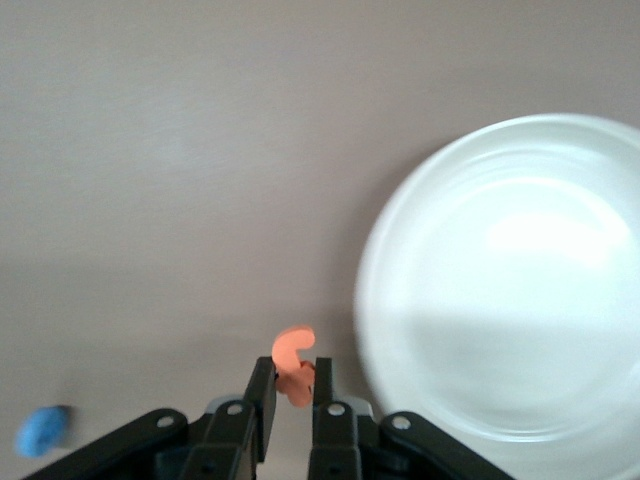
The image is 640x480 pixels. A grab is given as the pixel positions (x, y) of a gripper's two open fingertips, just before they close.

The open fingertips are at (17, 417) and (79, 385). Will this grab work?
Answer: No

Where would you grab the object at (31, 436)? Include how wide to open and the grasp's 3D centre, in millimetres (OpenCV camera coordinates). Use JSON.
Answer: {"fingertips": [[17, 449], [80, 407]], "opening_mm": 43, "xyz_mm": [-156, 107, 220]}

